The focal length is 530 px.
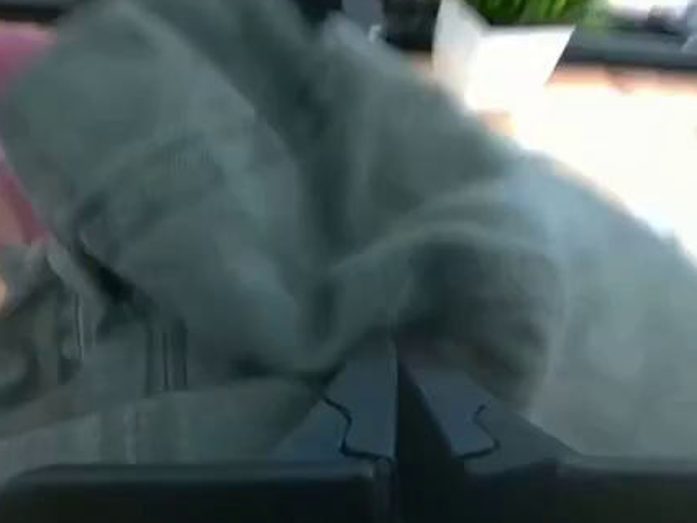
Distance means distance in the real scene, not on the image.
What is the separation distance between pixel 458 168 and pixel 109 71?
8.1cm

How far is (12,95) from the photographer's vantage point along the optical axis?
0.359 feet

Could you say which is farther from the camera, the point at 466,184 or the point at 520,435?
the point at 466,184

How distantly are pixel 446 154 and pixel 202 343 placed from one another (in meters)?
0.072

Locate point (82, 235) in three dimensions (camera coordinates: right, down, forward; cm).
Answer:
(-5.4, -0.5, 10.7)

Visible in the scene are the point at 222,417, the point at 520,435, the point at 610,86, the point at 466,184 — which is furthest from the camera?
the point at 610,86

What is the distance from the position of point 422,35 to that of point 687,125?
0.721 feet

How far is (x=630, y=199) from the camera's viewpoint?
0.354 meters

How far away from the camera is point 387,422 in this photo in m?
0.068

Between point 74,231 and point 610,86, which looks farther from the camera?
point 610,86

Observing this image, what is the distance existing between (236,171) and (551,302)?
0.070m

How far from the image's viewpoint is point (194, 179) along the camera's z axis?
10.8 cm

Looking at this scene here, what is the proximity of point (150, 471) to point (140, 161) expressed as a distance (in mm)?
83

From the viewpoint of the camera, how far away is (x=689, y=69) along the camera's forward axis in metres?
0.463

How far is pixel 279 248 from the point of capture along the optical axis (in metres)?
0.115

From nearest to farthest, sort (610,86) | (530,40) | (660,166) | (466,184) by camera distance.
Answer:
(466,184) → (530,40) → (660,166) → (610,86)

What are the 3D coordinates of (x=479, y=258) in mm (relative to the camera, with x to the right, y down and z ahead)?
(25, -1, 102)

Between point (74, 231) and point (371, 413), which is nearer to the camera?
point (371, 413)

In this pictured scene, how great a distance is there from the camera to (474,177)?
0.416 ft

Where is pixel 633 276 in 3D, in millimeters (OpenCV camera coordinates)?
(75, 4, 141)

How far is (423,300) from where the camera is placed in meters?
0.106

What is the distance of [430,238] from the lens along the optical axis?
0.105m

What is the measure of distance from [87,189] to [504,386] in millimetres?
90
